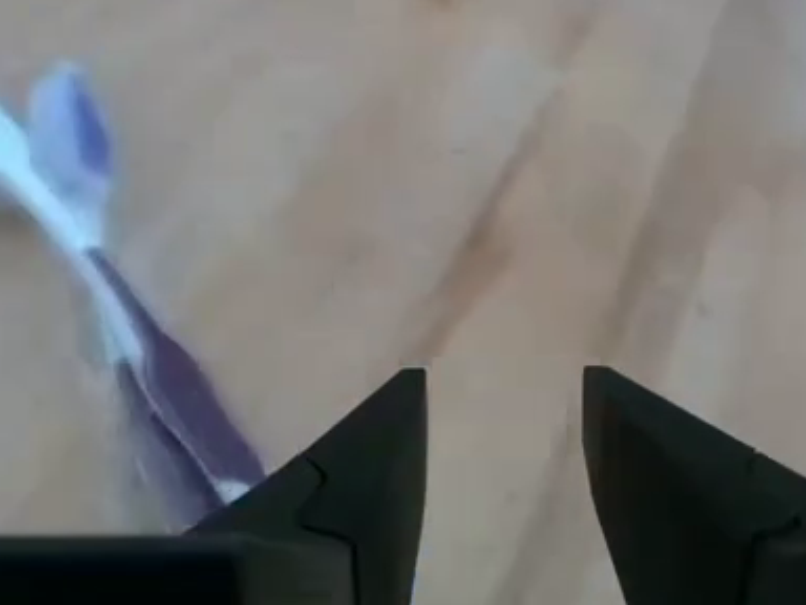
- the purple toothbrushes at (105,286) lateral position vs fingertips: left 8.3 centimeters
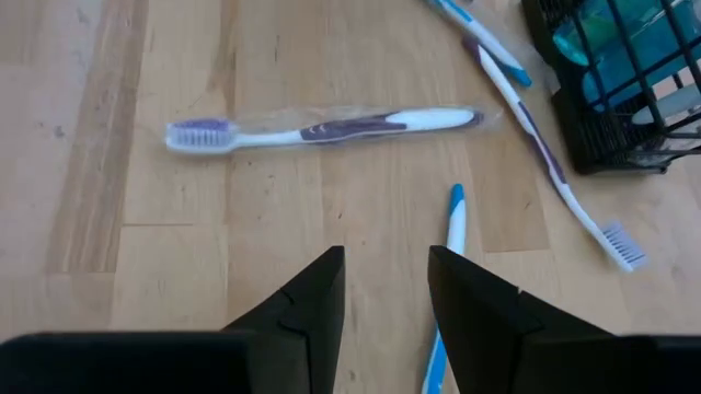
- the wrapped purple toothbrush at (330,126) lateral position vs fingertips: left 2.3 centimeters
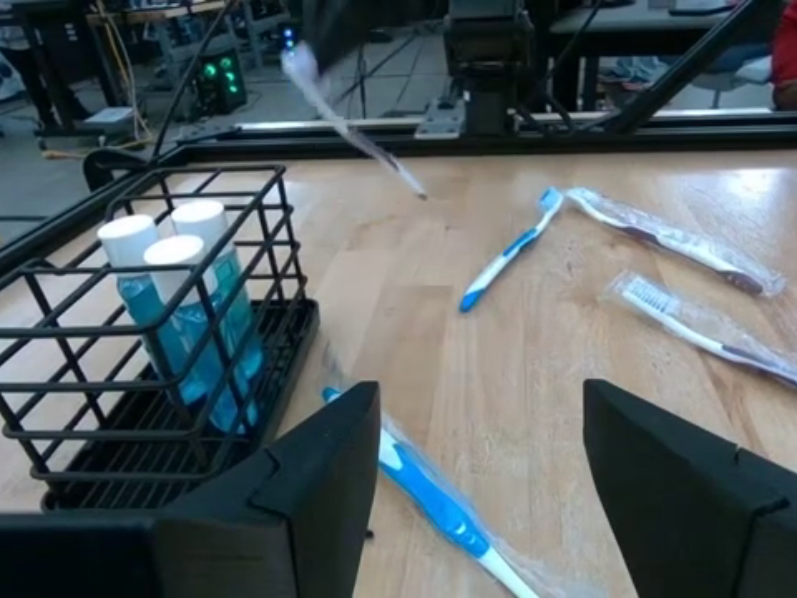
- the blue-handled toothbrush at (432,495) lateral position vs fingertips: left 0.9 centimeters
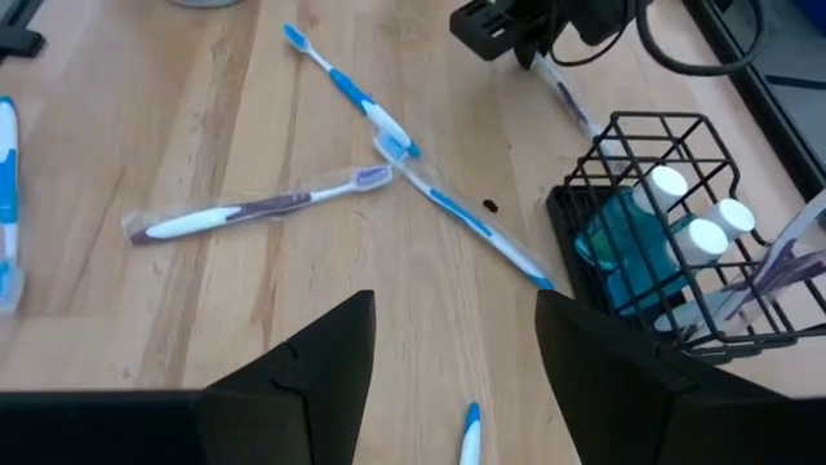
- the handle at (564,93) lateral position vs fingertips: right 14.0 centimeters
